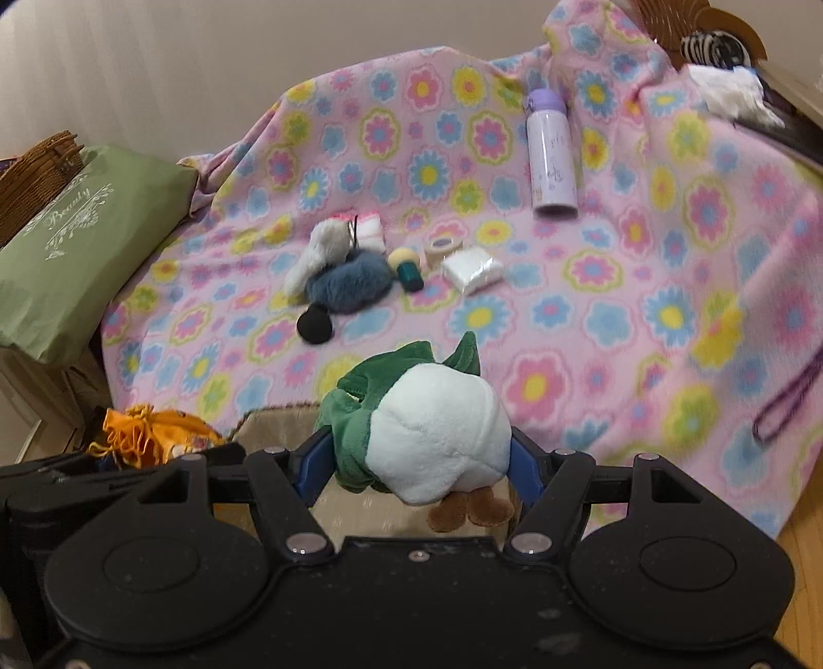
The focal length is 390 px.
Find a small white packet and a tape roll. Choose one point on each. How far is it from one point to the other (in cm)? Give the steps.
Small white packet: pixel (469, 268), depth ≈ 39.6 cm
Tape roll: pixel (438, 249), depth ≈ 44.2 cm
Offset in the image plane ≈ 4.3 cm
Depth offset = 44.2 - 39.6 = 4.6 cm
Straight-line distance = √(offset in the image plane² + depth offset²) = √(4.3² + 4.6²) = 6.3 cm
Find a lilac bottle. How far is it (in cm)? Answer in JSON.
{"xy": [553, 184], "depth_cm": 45.0}
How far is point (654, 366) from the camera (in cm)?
27.8
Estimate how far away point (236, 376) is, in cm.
38.3
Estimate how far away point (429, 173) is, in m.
0.526
